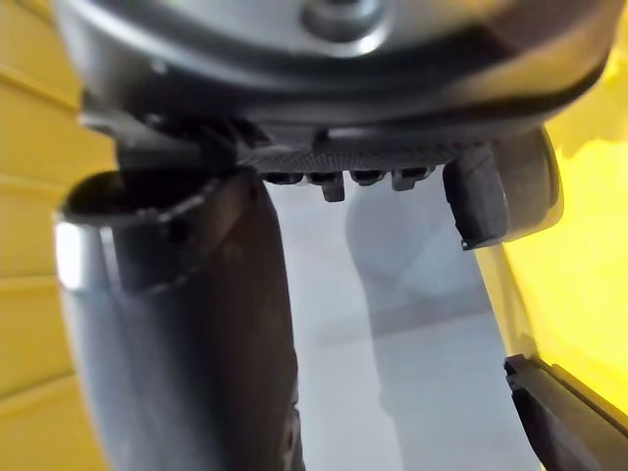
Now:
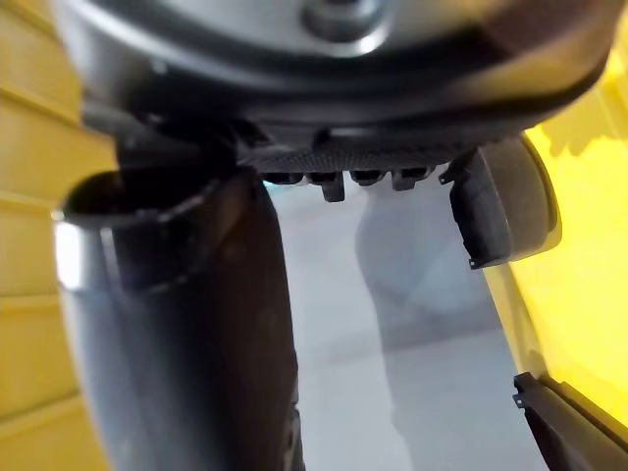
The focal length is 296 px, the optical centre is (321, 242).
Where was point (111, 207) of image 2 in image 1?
on the gripper
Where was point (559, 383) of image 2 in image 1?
[551, 365]
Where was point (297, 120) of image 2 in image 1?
on the gripper
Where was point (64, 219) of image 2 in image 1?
on the gripper
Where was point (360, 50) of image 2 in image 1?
moved
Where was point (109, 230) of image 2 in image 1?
on the gripper
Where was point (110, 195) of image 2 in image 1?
on the gripper
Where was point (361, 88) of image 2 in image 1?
on the gripper
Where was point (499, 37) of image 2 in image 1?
on the gripper
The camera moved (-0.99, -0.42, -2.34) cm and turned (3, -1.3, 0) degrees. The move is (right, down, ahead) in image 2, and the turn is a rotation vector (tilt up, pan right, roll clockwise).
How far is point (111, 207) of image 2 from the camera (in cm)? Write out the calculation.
Match in image 1: it moves with the camera, so can't triangulate
Depth ≈ 4.0 cm
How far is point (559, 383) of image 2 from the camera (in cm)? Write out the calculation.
Match in image 1: (551, 365)
Lens distortion: small
Without the rotation = (551, 365) rotated by (-3, 1.3, 0) degrees = (568, 386)
Parallax in x = 568 − 559 = 9 px, too small to triangulate
Depth ≈ 35.5 cm
